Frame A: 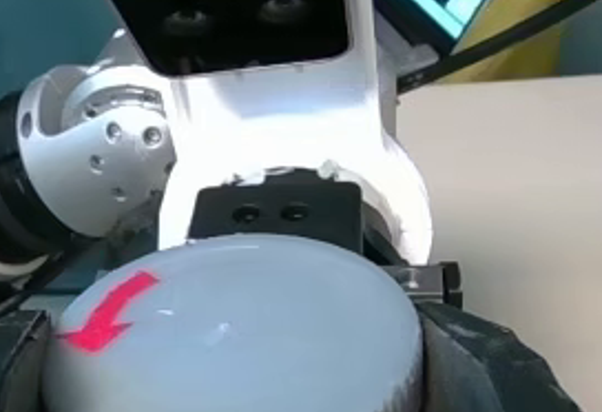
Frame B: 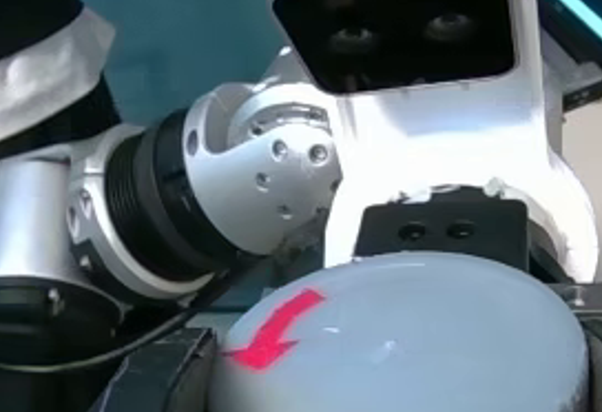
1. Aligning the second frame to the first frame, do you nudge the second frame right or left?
left
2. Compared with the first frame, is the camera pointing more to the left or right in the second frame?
left
